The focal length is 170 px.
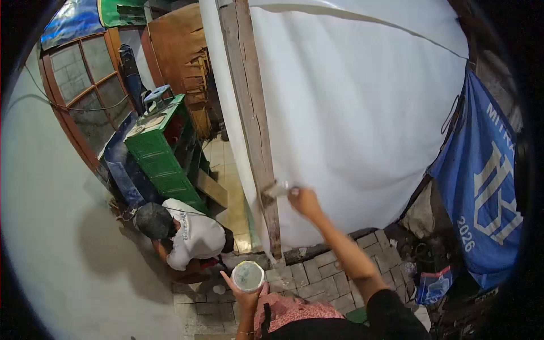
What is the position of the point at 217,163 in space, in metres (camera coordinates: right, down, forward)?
(-0.591, -0.107, 2.264)

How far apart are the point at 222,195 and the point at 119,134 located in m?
1.205

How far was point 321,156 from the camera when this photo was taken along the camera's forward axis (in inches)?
25.00

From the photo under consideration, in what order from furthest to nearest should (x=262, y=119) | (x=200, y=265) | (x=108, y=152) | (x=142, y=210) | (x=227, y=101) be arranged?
1. (x=200, y=265)
2. (x=108, y=152)
3. (x=142, y=210)
4. (x=262, y=119)
5. (x=227, y=101)

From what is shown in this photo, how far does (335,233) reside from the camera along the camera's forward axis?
376 mm

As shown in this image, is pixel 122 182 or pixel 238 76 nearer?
pixel 238 76

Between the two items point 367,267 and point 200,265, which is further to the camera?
point 200,265

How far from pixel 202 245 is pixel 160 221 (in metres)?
0.336

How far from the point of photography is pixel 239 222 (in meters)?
1.650

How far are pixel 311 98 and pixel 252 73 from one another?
0.230m

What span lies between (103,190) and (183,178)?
0.678 metres

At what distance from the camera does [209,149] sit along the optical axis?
8.209ft

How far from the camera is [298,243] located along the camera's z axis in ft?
4.642

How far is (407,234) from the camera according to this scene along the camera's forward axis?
1264mm

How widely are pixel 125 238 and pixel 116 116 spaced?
929mm

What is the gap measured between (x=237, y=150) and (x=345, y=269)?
0.425 m

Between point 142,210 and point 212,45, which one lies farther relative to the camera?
point 142,210

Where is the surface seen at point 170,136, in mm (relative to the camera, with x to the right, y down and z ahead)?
(-652, -248, 1093)

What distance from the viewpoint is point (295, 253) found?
1.391 m

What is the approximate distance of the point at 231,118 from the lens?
1.352 ft

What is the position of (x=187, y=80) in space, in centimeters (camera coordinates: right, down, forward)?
(-102.3, -126.3, 200.0)

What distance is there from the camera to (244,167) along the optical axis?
20.77 inches

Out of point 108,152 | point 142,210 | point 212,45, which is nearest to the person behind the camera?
point 212,45
